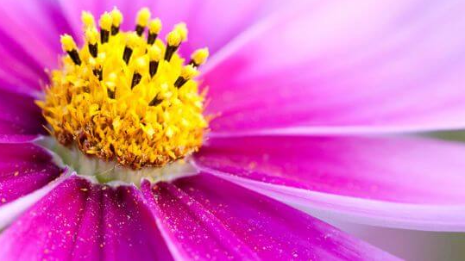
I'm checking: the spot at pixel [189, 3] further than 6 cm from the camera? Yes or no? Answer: yes
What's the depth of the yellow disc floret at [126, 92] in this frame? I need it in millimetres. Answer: 127 mm
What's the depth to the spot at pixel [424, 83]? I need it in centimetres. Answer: 13.8 cm
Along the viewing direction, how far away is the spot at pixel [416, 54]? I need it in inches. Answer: 5.5 in
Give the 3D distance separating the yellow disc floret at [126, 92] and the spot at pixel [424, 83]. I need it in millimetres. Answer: 28 mm
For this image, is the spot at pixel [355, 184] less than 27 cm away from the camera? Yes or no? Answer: yes
